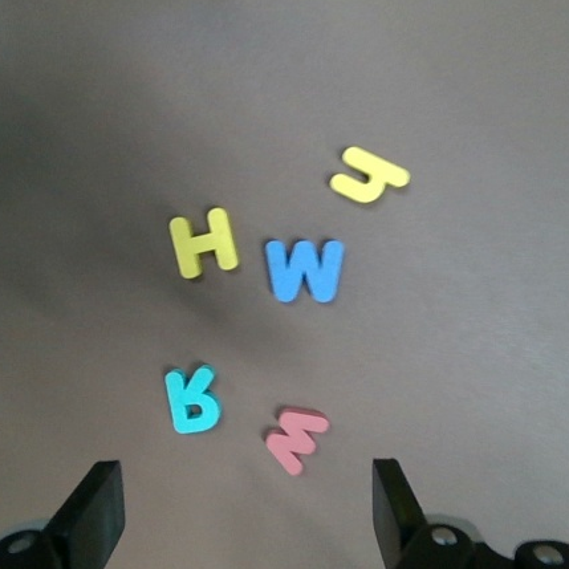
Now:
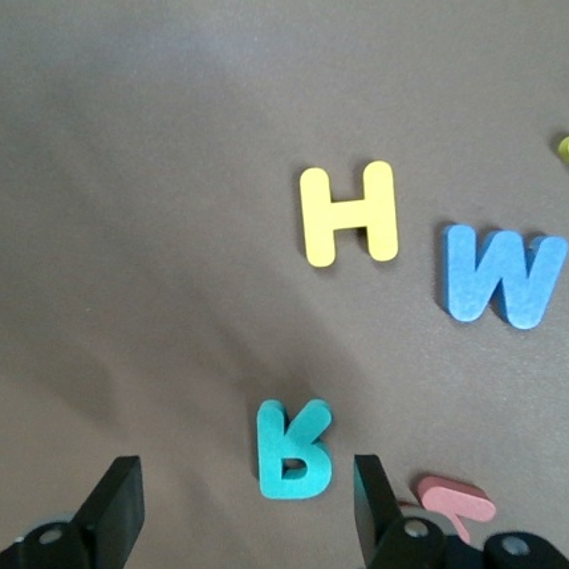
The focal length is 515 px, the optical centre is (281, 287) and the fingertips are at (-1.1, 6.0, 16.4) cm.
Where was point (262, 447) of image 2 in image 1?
[171, 399]
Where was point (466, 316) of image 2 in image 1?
[286, 298]
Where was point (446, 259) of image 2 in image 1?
[268, 263]
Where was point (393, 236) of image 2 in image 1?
[233, 254]
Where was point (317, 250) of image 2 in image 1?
[187, 267]
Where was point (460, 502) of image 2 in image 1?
[305, 420]
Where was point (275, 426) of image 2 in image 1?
[178, 384]
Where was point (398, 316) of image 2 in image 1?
[246, 302]
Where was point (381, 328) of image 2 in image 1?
[236, 311]
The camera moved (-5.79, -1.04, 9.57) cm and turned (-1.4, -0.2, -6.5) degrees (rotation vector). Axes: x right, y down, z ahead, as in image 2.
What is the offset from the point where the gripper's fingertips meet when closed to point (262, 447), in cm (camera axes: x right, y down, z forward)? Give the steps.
Match in image 1: (171, 399)
Lens distortion: small
Corrected for the turn = (171, 399) rotated by (1.4, 0.2, 6.5) degrees = (162, 373)
Parallax in x = 162 − 262 = -100 px
Pixels from centre = 162 − 281 = -119 px
Depth = (focal length × move right − pixels from centre × move ahead) / parallax = (515 × (-5.79) − (-119) × 9.57) / (-100) = (-2981.85 − (-1138.83)) / (-100) = -1843.02 / (-100) = 18.4 cm
Right of the camera = (x − centre x) × depth / focal length = (262 − 281) × 18.4 / 515 = -0.7 cm
Down from the camera = (y − centre y) × depth / focal length = (447 − 287) × 18.4 / 515 = 5.7 cm
Offset = (right, down, depth) − fingertips = (-0.7, 5.7, 18.4) − (-1.1, 6.0, 16.4) = (0.4, -0.3, 2.0) cm
Would the fingertips close on that exact spot? no
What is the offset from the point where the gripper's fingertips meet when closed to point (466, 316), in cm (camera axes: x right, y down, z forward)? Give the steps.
Match in image 1: (286, 298)
Lens distortion: small
Corrected for the turn = (286, 298) rotated by (1.4, 0.2, 6.5) degrees = (287, 286)
Parallax in x = 287 − 466 = -179 px
Pixels from centre = 287 − 281 = 6 px
Depth = (focal length × move right − pixels from centre × move ahead) / parallax = (515 × (-5.79) − 6 × 9.57) / (-179) = (-2981.85 − 57.42) / (-179) = -3039.27 / (-179) = 17.0 cm
Right of the camera = (x − centre x) × depth / focal length = (466 − 281) × 17.0 / 515 = 6.1 cm
Down from the camera = (y − centre y) × depth / focal length = (316 − 287) × 17.0 / 515 = 1.0 cm
Offset = (right, down, depth) − fingertips = (6.1, 1.0, 17.0) − (-1.1, 6.0, 16.4) = (7.2, -5.0, 0.6) cm
Would the fingertips close on that exact spot? no
